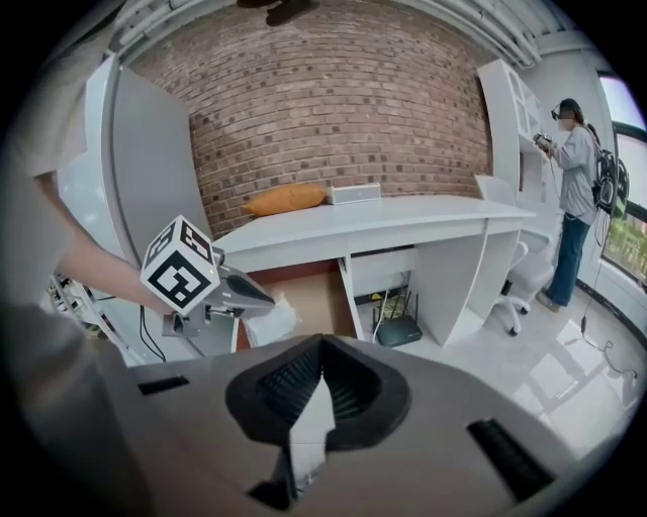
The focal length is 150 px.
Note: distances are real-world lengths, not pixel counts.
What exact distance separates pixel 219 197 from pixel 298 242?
0.751 metres

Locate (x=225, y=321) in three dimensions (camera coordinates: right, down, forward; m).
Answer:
(-0.573, 0.350, 0.760)

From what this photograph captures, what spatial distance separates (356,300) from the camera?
42.32 inches

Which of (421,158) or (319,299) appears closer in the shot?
(319,299)

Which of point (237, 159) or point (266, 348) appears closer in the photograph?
point (266, 348)

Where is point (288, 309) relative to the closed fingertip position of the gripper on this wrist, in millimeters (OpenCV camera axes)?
(-58, 33, 153)

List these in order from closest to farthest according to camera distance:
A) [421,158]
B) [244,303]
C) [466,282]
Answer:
[244,303]
[466,282]
[421,158]

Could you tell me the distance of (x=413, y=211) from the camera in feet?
1.196

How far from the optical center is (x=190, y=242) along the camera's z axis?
13.3cm

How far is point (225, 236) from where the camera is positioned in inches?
15.47

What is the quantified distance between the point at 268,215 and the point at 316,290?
0.450m

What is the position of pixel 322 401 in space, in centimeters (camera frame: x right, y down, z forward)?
(-0.8, 50.5, 43.5)

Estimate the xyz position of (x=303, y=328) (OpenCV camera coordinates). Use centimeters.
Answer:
(-6.1, 19.2, 41.1)

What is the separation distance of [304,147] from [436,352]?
1326mm

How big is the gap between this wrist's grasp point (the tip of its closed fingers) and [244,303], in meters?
0.139

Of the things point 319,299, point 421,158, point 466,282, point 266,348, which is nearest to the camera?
point 266,348

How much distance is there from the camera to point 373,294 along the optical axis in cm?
107.3

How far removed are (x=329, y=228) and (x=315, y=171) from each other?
0.633 meters

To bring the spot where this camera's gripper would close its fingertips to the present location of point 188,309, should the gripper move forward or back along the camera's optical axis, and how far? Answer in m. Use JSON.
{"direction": "forward", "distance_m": 0.025}

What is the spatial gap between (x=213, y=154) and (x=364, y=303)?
4.450 ft

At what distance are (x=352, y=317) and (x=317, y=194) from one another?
0.534 metres

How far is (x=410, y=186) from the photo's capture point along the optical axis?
0.835m

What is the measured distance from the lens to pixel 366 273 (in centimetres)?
89.7

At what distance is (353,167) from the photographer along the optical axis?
761 millimetres

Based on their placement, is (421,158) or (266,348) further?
(421,158)

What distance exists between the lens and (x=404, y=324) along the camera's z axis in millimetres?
831

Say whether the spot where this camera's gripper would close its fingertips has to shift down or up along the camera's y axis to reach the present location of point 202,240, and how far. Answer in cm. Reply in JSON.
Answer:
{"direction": "up", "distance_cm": 7.9}
